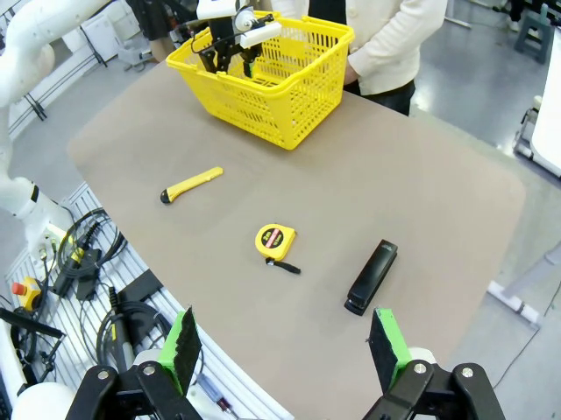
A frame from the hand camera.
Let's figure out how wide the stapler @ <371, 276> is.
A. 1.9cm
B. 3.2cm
B. 3.2cm

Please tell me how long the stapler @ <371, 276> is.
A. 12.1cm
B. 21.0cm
A. 12.1cm

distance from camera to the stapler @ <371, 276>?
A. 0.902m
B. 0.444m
B. 0.444m

